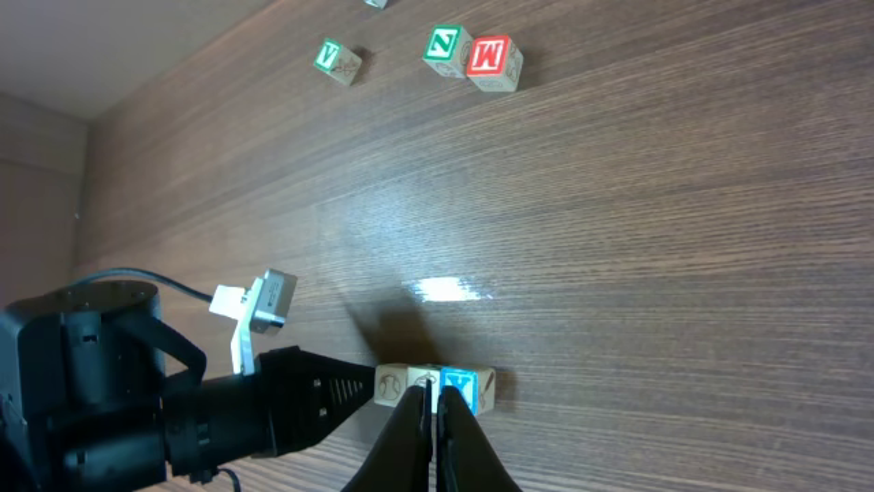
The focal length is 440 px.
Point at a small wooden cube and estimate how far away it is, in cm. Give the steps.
Pixel: (337, 62)
Opposite edges: (320, 51), (355, 72)
Size in pixels = √((355 - 320)² + (72 - 51)²) = 41 px
Physical size ≈ 3.9 cm
Depth = focal length · physical size / size in pixels = 440 · 3.9 / 41 = 41.9 cm
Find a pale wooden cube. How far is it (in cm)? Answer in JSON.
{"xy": [451, 41], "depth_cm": 35.4}
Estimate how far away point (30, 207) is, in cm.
75.9
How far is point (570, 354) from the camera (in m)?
0.299
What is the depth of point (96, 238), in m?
0.735
